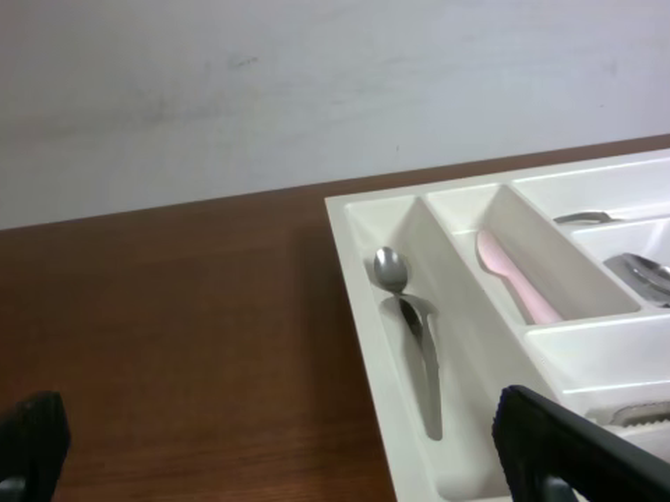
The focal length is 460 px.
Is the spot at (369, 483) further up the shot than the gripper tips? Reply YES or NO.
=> NO
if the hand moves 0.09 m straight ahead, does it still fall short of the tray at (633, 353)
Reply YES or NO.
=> YES
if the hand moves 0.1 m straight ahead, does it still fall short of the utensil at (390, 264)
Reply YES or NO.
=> YES
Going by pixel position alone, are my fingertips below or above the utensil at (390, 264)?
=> below
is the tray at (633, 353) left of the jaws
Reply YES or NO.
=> NO
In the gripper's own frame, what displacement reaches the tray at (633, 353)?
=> 0.211 m right / 0.102 m down / 0.146 m forward
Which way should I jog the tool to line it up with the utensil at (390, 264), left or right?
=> right
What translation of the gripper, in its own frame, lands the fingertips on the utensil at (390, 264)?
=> 0.095 m right / 0.117 m down / 0.291 m forward
